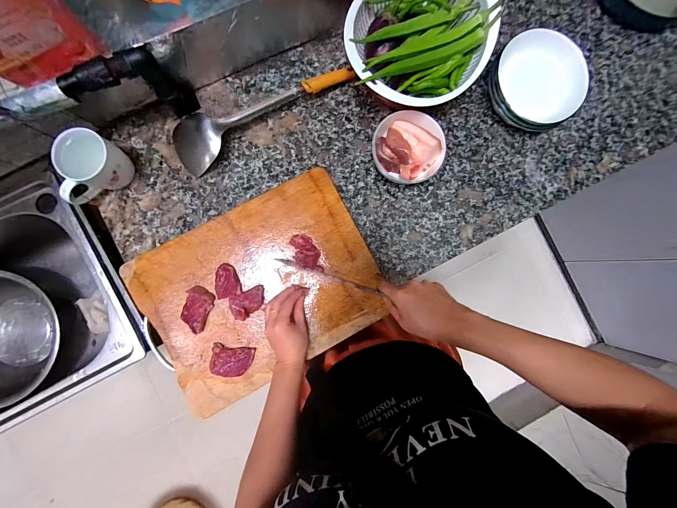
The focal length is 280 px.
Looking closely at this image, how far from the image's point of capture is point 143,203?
1.652 feet

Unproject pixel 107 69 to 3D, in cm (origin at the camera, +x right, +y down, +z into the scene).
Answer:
(-31.2, -24.9, 38.4)

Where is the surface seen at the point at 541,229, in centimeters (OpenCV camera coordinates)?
(93.3, -11.0, 130.5)

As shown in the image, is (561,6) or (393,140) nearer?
(393,140)

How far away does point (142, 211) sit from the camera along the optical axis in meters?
0.503

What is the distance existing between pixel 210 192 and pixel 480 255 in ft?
4.155

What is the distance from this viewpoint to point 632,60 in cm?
58.8

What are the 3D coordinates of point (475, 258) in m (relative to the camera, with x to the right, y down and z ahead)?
(0.668, 0.020, 1.385)

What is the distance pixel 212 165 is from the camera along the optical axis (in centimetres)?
51.1

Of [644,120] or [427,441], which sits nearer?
[427,441]

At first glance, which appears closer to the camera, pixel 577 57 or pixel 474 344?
pixel 474 344

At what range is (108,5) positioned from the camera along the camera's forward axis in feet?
1.281

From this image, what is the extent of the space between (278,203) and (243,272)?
0.448 feet

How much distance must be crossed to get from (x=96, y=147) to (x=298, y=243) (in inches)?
13.10

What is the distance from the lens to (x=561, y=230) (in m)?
1.507

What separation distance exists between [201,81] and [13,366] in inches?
29.51

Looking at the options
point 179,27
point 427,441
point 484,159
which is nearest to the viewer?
point 427,441

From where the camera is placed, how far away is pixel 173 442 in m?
1.307

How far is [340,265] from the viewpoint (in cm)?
50.7

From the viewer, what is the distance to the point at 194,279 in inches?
19.17

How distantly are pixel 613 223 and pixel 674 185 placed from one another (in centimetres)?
30.4

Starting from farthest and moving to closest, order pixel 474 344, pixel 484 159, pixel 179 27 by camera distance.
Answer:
pixel 484 159
pixel 179 27
pixel 474 344

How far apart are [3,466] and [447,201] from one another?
1907 mm
